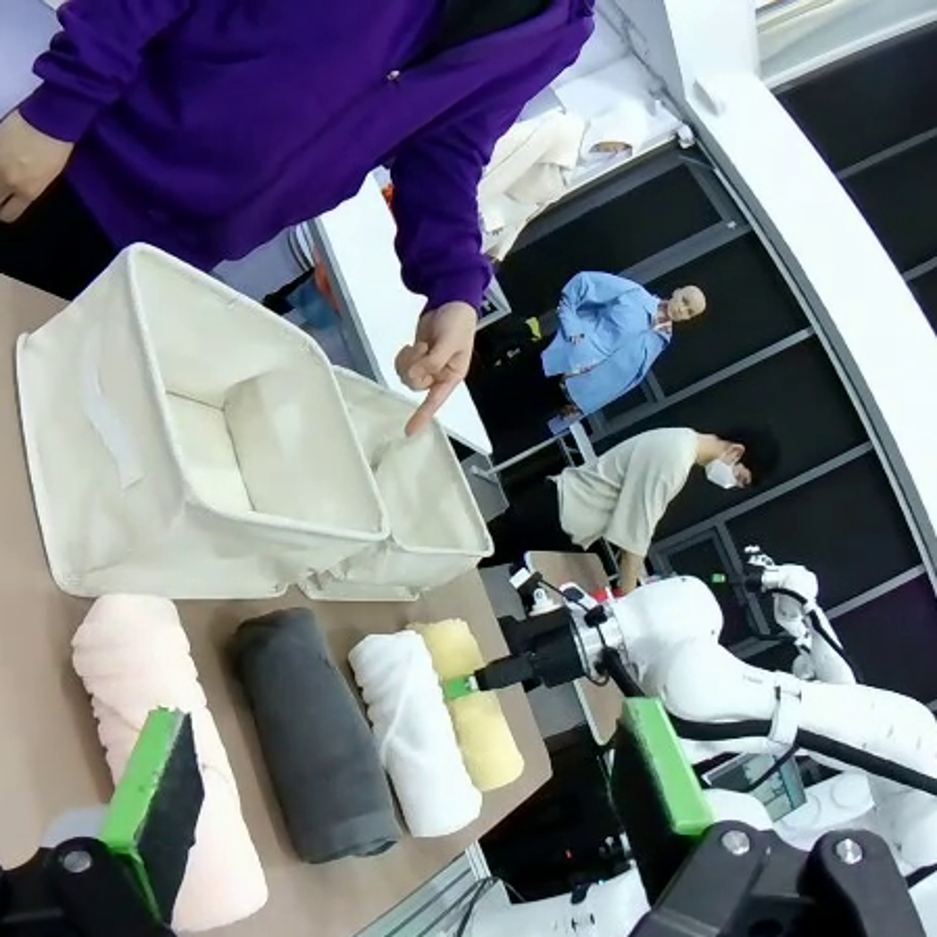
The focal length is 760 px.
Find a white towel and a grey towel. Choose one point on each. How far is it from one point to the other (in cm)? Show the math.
White towel: at (437, 794), depth ≈ 69.7 cm
Grey towel: at (318, 741), depth ≈ 56.4 cm
Gap in the image plane ≈ 13.8 cm
Depth gap = 69.7 - 56.4 = 13.3 cm
Total distance = √(gap in the image plane² + depth gap²) = √(13.8² + 13.3²) = 19.2 cm
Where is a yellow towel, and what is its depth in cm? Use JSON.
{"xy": [493, 760], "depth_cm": 86.6}
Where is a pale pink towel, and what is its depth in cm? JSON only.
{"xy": [132, 647], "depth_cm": 43.8}
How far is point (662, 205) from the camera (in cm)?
427.9
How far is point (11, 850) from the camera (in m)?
0.358
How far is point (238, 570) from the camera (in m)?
0.604
